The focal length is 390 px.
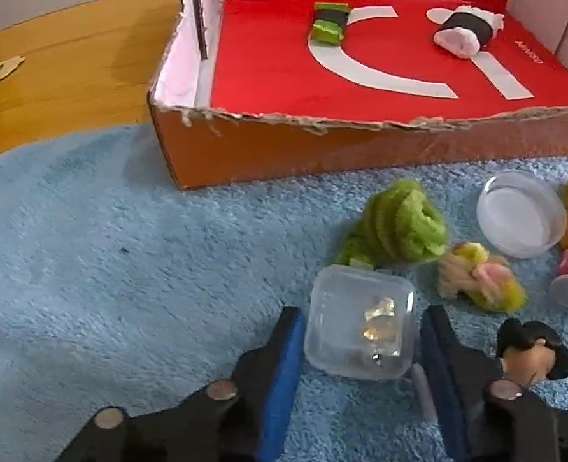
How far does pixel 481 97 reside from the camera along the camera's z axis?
196 millimetres

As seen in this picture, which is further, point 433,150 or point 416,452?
point 433,150

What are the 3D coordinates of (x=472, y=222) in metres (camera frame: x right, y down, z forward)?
(0.078, -0.003, 0.149)

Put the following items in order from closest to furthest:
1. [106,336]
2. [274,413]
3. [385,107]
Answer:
[274,413]
[106,336]
[385,107]

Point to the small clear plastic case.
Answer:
[362,329]

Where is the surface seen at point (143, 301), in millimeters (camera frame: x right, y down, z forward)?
(-53, 26, 138)

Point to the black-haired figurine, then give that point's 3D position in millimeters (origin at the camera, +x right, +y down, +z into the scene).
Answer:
(535,348), at (77, 38, 100)

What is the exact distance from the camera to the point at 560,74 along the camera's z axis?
21.3 centimetres

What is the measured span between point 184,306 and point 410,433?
0.087 metres

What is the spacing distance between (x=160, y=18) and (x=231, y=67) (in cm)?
13.5

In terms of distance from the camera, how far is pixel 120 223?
0.521ft

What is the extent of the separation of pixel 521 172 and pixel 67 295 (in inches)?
8.32

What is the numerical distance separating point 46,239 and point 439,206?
0.175 m

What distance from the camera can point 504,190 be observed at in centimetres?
15.6

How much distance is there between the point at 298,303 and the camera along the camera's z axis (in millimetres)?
135

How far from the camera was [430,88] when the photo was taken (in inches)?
7.87

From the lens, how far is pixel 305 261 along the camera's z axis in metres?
0.145

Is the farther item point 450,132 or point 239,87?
point 239,87

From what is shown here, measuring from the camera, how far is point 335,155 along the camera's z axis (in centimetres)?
15.0
